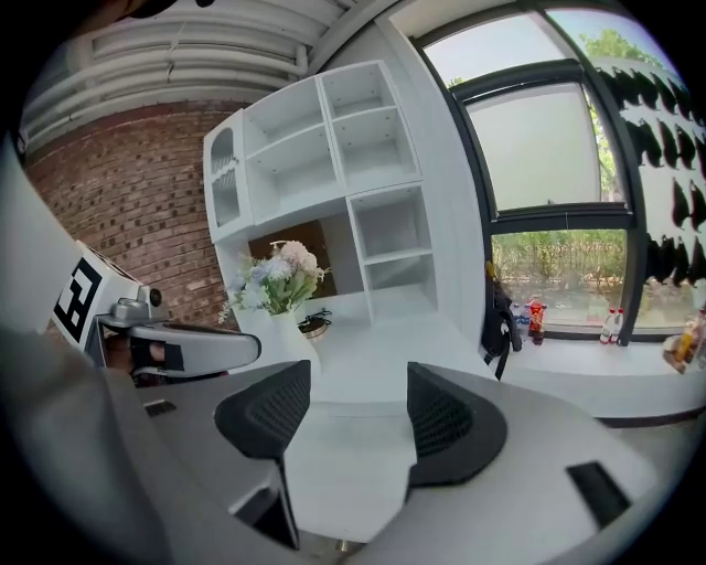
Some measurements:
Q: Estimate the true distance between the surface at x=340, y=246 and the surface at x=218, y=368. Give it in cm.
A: approx. 136.1 centimeters
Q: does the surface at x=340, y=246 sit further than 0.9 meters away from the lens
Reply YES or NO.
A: YES
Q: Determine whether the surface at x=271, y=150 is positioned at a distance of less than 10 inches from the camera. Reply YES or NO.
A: NO
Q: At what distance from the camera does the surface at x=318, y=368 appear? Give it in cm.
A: approx. 40.9 centimeters
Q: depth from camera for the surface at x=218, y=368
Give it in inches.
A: approx. 4.0 inches
